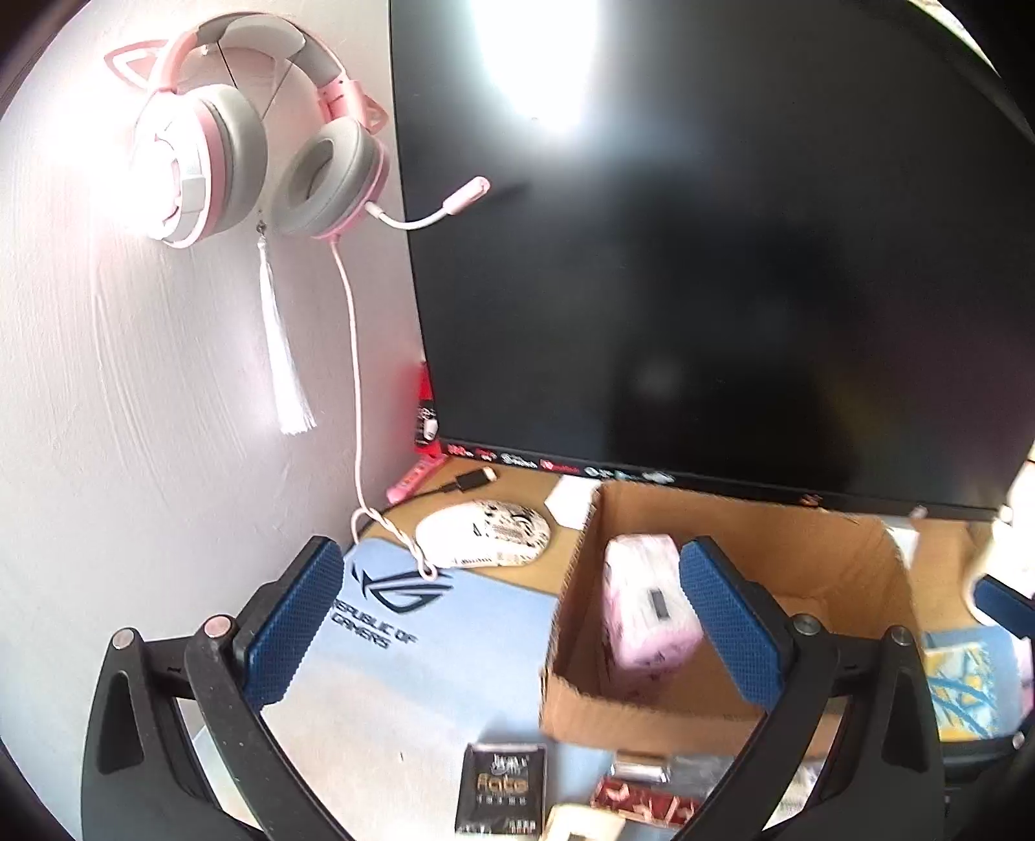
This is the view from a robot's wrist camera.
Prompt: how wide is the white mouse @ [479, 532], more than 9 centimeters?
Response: No

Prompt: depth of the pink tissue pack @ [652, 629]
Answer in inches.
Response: 6.2 inches or so.

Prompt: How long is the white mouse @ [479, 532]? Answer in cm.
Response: About 12.0 centimeters.

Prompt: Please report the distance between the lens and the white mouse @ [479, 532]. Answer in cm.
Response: Depth: 32.2 centimeters.

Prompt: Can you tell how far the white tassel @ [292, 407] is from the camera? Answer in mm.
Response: Roughly 273 millimeters.

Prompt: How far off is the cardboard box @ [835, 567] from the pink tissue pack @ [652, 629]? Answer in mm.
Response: Estimated: 214 millimeters.

